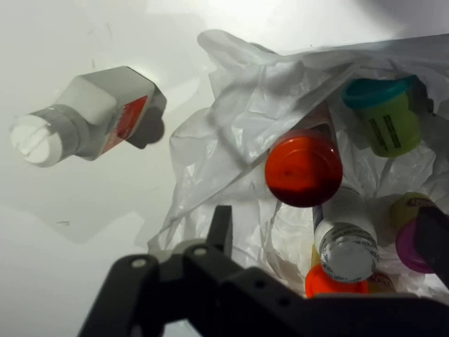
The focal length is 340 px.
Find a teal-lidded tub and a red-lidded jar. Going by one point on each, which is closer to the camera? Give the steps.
Teal-lidded tub: at (386, 116), depth ≈ 23.9 cm
Red-lidded jar: at (303, 169), depth ≈ 18.9 cm
Comparison: 18.9 < 23.9
Closer to the camera: red-lidded jar
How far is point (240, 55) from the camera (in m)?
0.20
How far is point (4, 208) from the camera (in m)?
0.37
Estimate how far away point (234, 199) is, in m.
0.28
